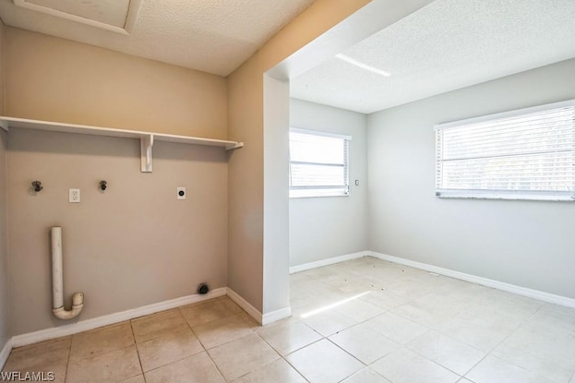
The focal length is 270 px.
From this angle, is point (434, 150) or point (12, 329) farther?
point (434, 150)

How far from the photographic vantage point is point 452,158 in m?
3.67

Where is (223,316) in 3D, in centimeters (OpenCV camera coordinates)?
(-60, 118, 257)

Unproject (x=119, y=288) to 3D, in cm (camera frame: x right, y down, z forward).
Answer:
(-153, 88, 247)

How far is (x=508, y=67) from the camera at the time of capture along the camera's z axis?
115 inches

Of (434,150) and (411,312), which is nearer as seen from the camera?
(411,312)

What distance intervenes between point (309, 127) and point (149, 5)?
2531mm

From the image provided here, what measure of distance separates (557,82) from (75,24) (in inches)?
176

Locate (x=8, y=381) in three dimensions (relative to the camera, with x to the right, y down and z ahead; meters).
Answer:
(-1.75, 1.19, 1.70)

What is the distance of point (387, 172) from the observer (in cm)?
447

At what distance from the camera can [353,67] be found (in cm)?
288

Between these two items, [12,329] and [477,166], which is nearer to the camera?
[12,329]

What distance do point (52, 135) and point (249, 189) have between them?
1.65 metres

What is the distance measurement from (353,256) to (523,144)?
8.80 feet

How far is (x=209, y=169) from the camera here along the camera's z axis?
292 centimetres

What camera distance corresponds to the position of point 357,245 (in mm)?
4641

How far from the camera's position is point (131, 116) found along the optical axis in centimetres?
251

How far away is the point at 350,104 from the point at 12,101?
3.78 metres

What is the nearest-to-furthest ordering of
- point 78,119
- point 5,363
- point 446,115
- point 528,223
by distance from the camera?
point 5,363
point 78,119
point 528,223
point 446,115

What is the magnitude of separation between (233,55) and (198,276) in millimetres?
2237

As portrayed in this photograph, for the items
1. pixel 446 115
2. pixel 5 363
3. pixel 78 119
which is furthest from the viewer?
pixel 446 115

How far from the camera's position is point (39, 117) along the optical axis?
7.01ft

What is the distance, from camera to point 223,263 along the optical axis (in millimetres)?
3038
